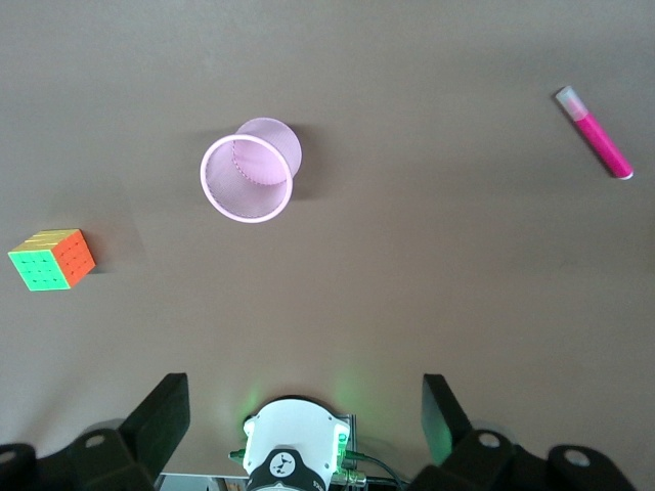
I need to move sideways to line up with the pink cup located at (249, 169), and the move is 87 mm to the left.
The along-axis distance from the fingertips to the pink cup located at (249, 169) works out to 322 mm.
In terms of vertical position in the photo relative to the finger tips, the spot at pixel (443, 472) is further down.
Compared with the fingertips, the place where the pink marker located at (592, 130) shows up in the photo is higher.
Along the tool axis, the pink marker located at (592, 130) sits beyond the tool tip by 271 mm.
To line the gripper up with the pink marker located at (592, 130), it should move 289 mm to the right and 167 mm up.
